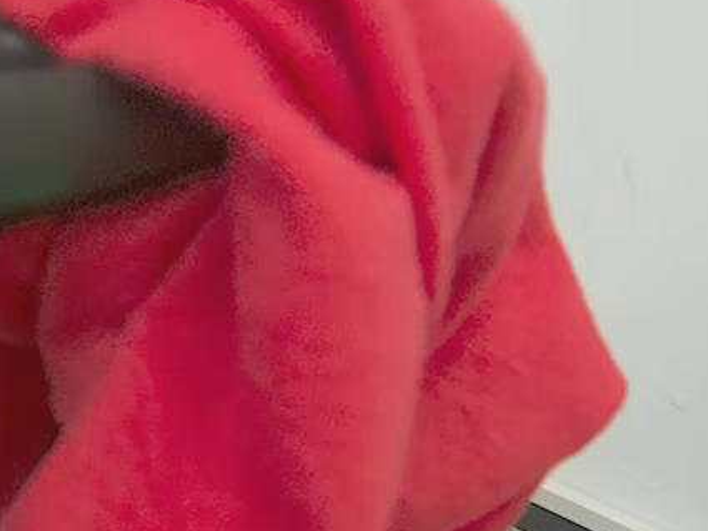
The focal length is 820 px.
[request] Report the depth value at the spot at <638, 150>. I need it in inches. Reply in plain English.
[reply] Relative to the camera, the spot at <638, 150> sits at a depth of 23.7in.
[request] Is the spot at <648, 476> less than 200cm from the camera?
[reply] Yep.
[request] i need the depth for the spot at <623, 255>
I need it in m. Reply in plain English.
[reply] Seen from the camera, the spot at <623, 255> lies at a depth of 0.623m.
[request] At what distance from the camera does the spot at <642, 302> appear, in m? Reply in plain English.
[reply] From where the picture was taken, the spot at <642, 302> is about 0.626m away.
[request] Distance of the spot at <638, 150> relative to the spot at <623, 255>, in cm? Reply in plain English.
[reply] The spot at <623, 255> and the spot at <638, 150> sit about 7.3cm from each other.
